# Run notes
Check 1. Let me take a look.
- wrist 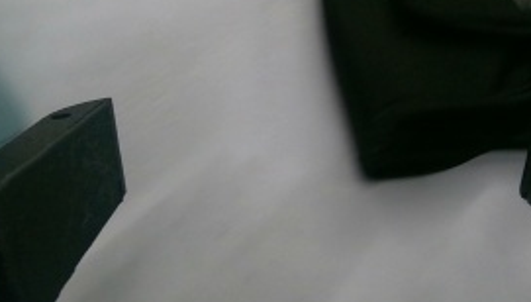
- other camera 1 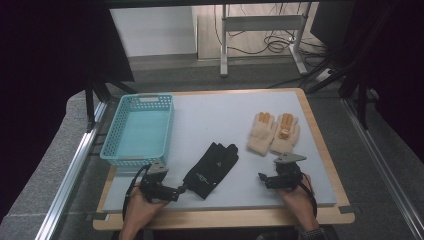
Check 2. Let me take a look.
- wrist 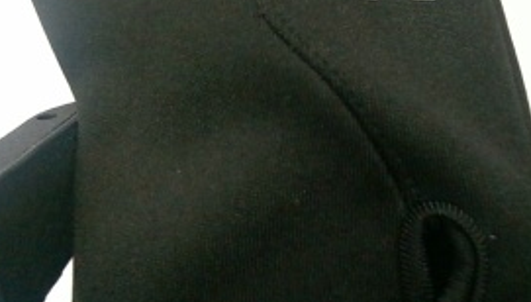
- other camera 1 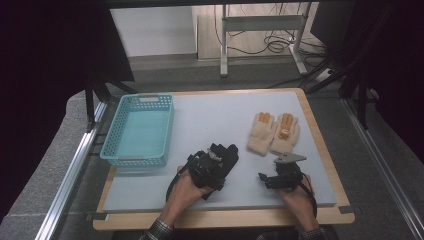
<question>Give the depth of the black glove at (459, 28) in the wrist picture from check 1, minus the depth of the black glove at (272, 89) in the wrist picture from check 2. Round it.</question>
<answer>7 centimetres</answer>
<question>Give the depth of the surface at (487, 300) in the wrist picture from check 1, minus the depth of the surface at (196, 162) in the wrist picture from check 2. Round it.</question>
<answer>6 centimetres</answer>
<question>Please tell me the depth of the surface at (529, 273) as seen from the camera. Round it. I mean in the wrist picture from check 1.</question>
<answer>14 centimetres</answer>
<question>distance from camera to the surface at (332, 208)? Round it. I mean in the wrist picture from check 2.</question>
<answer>7 centimetres</answer>
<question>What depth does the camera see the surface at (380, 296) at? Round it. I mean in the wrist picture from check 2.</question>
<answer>7 centimetres</answer>
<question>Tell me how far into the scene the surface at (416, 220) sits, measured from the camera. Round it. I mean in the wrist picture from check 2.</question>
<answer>7 centimetres</answer>
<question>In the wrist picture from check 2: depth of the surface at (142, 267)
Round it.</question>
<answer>7 centimetres</answer>
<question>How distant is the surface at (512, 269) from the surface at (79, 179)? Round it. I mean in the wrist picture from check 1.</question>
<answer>14 centimetres</answer>
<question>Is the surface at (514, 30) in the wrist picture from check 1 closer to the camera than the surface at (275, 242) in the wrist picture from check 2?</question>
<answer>No</answer>
